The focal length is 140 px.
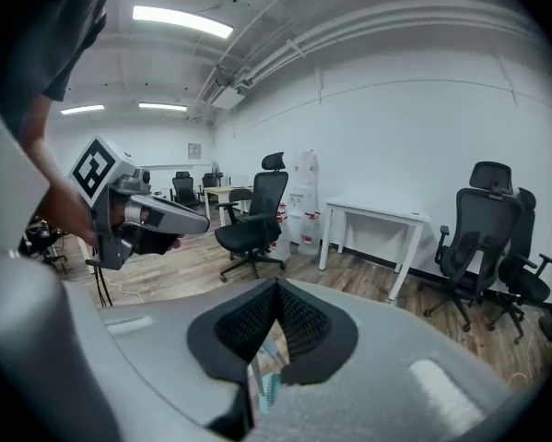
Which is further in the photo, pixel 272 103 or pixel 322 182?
pixel 272 103

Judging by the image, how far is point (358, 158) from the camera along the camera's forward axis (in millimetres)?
1320

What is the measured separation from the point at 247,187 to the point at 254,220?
70.15 inches

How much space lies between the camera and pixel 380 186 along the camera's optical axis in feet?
4.01

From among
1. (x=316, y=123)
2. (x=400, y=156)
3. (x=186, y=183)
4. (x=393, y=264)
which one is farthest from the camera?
(x=186, y=183)

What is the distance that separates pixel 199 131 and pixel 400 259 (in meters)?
5.80

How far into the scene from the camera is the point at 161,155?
3282 millimetres

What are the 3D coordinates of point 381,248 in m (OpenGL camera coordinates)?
(1.172, -0.321, -1.331)

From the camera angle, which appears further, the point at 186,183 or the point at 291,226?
the point at 186,183

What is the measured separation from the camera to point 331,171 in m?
1.59

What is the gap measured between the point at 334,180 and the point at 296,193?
50.4 cm

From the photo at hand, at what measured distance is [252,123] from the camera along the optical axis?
98.82 inches

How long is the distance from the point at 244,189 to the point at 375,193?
168.9cm

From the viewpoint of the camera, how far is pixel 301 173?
5.547ft

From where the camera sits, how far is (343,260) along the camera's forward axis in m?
1.52

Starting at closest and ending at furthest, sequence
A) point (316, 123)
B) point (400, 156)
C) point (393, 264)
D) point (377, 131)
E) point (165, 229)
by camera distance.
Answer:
1. point (165, 229)
2. point (400, 156)
3. point (377, 131)
4. point (393, 264)
5. point (316, 123)

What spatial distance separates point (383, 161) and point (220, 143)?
4.24 meters

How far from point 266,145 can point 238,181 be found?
2.812 ft

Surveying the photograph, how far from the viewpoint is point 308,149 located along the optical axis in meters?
1.75

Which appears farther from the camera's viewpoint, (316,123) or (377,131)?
(316,123)

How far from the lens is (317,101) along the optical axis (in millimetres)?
1458

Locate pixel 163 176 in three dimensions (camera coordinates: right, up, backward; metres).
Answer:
(-3.489, 1.332, -3.503)

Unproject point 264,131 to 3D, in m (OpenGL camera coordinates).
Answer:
(-0.227, 1.671, -2.311)
